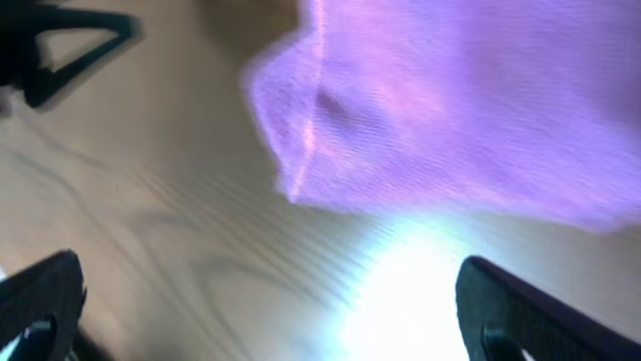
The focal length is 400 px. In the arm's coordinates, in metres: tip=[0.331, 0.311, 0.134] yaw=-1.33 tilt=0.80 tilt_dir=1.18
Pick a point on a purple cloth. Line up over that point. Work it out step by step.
Purple cloth: pixel (459, 86)
Where the gripper would land: (444, 208)
Error right in the picture ≈ 0.007 m
Error up in the picture ≈ 0.062 m
Picture right, in the arm's axes = (cos(yaw), sin(yaw)) = (cos(-1.33), sin(-1.33)) = (0.238, -0.971)
Picture up, in the arm's axes = (-sin(yaw), cos(yaw)) = (0.971, 0.238)
Move = error right × picture right + error up × picture up = 0.007 × (0.238, -0.971) + 0.062 × (0.971, 0.238) = (0.062, 0.008) m
Target = tip + move = (0.331, 0.311) + (0.062, 0.008) = (0.393, 0.319) m
Length of the move = √(0.062² + 0.008²) = 0.063 m
Lined up to begin with (within 0.02 m)? 0.063 ≥ 0.02, so no
